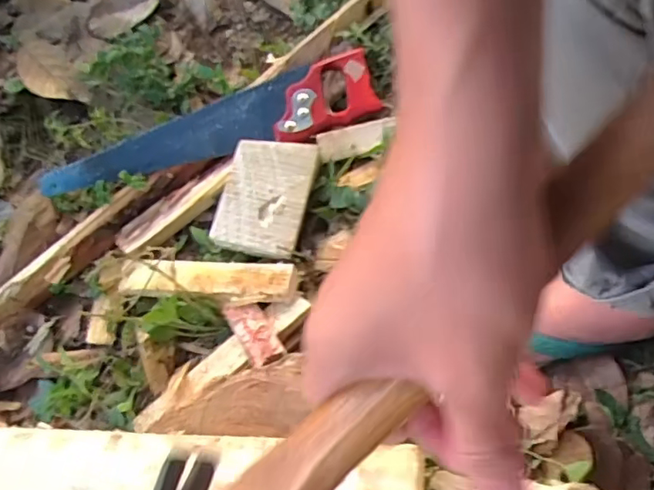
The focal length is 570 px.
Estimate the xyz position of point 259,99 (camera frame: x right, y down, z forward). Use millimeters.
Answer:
(-83, -180, 704)

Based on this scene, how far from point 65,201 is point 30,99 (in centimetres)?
17.5

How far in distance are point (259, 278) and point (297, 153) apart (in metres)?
0.152

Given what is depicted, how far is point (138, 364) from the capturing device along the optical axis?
612mm

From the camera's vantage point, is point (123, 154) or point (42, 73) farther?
point (42, 73)

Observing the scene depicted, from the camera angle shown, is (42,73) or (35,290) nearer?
(35,290)

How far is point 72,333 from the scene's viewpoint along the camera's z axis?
2.111ft

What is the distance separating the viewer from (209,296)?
0.613 metres

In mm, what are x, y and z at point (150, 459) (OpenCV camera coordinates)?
(-124, 150, 399)

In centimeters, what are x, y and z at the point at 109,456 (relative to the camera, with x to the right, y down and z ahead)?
(-15.4, 14.9, 40.3)

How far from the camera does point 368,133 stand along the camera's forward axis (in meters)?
0.685

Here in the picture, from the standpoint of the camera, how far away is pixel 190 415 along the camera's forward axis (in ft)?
1.452

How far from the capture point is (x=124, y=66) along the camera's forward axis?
29.13 inches

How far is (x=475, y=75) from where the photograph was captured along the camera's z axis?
14.7cm

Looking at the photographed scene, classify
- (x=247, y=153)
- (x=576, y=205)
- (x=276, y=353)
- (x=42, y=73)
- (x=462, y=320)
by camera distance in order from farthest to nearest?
(x=42, y=73), (x=247, y=153), (x=276, y=353), (x=576, y=205), (x=462, y=320)

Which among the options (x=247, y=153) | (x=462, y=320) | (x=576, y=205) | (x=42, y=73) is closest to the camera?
(x=462, y=320)

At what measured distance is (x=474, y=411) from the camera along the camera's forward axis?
0.556 ft

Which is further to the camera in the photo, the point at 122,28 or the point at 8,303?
the point at 122,28

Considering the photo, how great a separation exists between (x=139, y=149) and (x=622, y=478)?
24.00 inches

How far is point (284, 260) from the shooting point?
62.0cm

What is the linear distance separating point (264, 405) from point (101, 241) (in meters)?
0.344

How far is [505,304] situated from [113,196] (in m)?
0.601

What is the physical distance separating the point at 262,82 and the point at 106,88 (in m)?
0.210
